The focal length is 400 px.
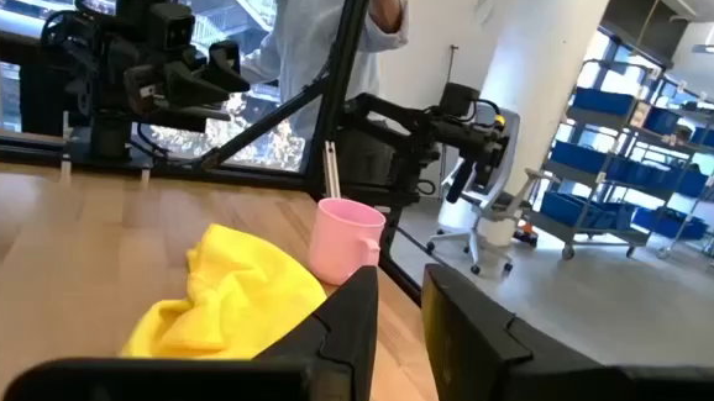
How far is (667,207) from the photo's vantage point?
168.00 inches

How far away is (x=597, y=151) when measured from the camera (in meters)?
3.800

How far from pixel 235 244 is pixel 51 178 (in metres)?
0.341

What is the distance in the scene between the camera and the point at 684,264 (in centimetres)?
441.2

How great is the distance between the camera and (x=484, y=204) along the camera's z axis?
3032 millimetres

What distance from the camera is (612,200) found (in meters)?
4.086

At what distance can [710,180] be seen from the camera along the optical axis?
4211 mm

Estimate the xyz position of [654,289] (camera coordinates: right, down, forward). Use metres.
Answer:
(2.710, 0.812, 3.550)

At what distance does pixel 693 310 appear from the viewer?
10.868 ft

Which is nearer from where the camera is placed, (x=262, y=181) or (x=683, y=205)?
(x=262, y=181)

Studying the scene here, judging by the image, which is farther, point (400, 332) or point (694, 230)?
point (694, 230)

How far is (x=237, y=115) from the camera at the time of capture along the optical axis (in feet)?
2.580

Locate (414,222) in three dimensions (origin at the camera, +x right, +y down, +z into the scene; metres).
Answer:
(0.569, 0.222, 3.952)

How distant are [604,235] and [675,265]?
89.3 centimetres

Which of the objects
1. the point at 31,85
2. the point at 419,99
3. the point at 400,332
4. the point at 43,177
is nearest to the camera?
the point at 400,332

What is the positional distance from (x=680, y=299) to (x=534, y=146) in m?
1.959

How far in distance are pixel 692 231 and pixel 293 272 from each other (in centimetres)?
545.6

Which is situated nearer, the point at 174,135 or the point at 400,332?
the point at 400,332

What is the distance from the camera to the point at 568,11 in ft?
9.942

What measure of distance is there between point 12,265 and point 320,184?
52.1cm

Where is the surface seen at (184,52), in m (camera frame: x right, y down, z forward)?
(-0.228, -0.196, 0.534)

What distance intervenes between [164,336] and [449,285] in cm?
30.0

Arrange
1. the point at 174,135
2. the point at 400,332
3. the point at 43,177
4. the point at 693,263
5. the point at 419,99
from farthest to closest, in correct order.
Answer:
1. the point at 693,263
2. the point at 419,99
3. the point at 174,135
4. the point at 43,177
5. the point at 400,332
